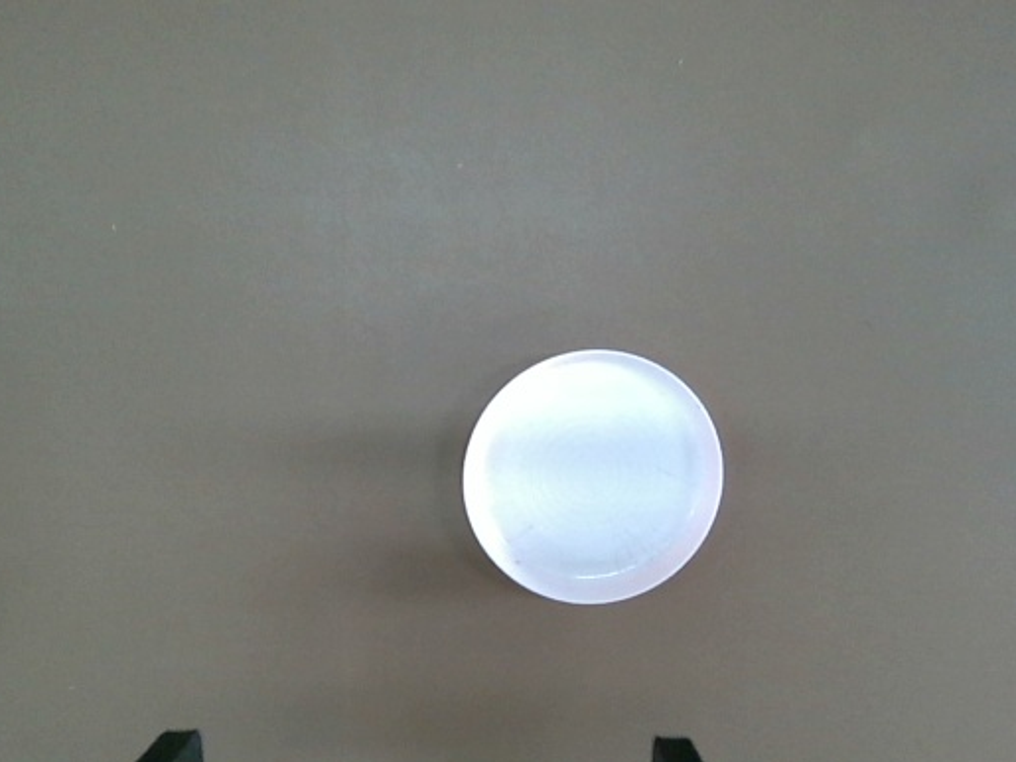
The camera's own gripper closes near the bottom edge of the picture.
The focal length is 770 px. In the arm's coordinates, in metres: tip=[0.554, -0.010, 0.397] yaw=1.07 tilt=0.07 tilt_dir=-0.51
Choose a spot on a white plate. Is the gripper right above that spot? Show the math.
White plate: at (590, 472)
Spot straight below the gripper: (463, 461)
Offset right in the image ≈ 0.092 m
Offset up in the image ≈ -0.012 m
Image right, in the arm's axes = (cos(yaw), sin(yaw)) = (cos(1.07), sin(1.07)) = (0.480, 0.877)
Image up, in the arm's axes = (-sin(yaw), cos(yaw)) = (-0.877, 0.480)
Move = offset right × image right + offset up × image up = 0.092 × (0.480, 0.877) + (-0.012) × (-0.877, 0.480) = (0.055, 0.075) m
Goal = tip + move = (0.554, -0.010) + (0.055, 0.075) = (0.609, 0.065) m
Distance to move = √(0.055² + 0.075²) = 0.093 m
Lined up (within 0.02 m)? 0.093 ≥ 0.02, so no
